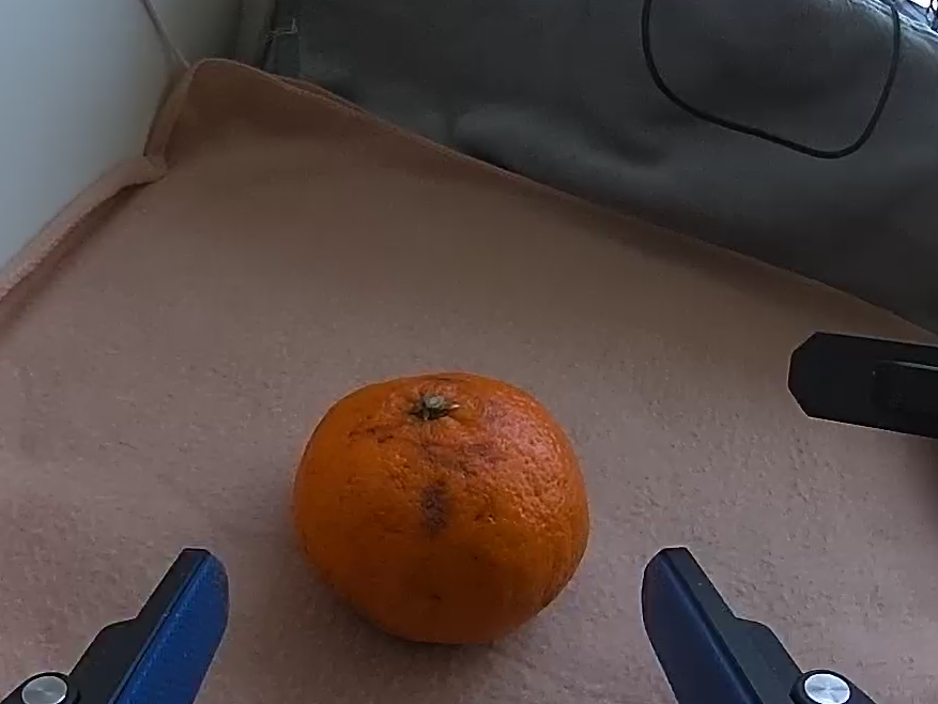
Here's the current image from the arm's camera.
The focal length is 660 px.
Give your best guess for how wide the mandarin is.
about 7.0cm
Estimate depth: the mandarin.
about 13.5cm
